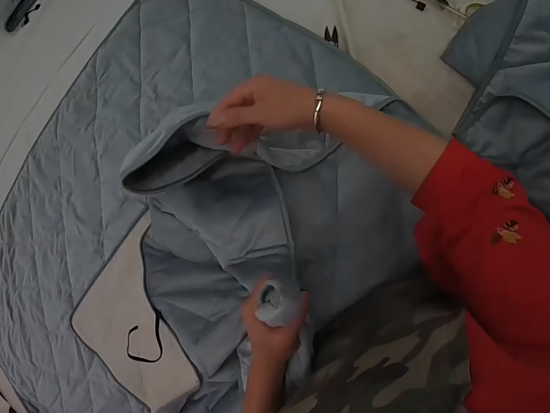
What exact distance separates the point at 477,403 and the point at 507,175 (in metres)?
0.232

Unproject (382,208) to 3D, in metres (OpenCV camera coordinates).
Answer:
(0.163, 0.001, 0.510)

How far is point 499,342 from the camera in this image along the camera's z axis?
0.182 meters

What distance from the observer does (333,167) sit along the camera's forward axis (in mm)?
528

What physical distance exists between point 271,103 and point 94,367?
0.629 meters

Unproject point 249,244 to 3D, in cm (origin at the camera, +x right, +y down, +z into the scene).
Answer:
(-3.6, 5.3, 48.7)

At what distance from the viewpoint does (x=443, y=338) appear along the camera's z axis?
0.215 metres

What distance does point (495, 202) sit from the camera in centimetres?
27.6

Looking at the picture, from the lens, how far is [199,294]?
486 mm

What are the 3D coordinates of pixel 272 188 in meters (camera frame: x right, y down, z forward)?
(-0.004, -0.026, 0.503)

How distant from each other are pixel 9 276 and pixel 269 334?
2.264 feet

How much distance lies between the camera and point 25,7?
666 mm

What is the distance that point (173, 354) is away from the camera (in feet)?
1.557

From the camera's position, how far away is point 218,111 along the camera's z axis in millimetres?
361

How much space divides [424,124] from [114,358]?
709mm

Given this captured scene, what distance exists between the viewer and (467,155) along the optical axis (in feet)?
1.002

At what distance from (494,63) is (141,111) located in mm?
605
